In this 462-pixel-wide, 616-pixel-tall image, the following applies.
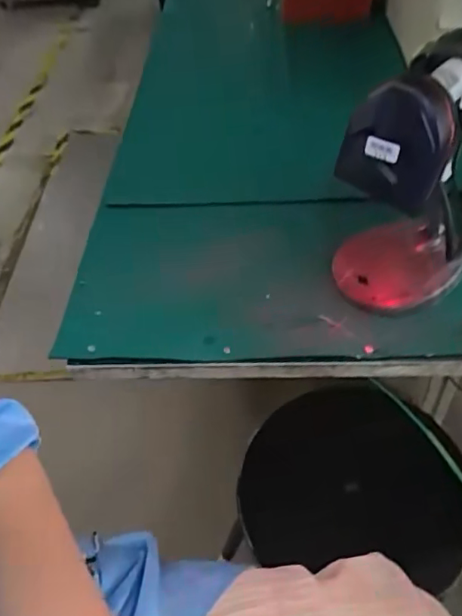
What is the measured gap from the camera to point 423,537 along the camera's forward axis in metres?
0.722

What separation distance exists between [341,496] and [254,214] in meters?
0.417

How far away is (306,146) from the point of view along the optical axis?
1.048 m

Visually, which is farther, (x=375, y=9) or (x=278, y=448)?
(x=375, y=9)

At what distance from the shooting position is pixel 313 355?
0.486 m

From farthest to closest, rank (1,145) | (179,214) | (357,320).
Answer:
(1,145)
(179,214)
(357,320)

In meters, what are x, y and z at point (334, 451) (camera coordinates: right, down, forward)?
(0.151, 0.207, 0.802)

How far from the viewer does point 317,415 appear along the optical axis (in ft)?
2.700

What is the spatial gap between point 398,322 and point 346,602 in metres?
0.248

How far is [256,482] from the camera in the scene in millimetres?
824

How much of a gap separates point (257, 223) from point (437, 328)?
228 mm

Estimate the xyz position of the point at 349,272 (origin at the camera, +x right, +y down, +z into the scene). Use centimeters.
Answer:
(11.7, -3.5, 54.2)

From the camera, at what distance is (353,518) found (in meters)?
0.765

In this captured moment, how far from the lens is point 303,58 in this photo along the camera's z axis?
976 mm

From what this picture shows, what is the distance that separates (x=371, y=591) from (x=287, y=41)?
0.919 metres

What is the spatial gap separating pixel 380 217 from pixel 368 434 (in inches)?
13.70

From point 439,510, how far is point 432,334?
1.118 ft

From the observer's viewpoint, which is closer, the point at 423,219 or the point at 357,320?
the point at 357,320

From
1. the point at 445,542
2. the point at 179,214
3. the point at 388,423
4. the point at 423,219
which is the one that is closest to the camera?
the point at 423,219

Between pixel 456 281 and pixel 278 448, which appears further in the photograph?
pixel 278 448

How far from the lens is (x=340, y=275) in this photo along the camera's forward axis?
21.43 inches

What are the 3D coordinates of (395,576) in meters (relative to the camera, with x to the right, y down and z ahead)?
(0.156, 0.253, 0.522)

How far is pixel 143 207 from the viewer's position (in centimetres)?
63.7
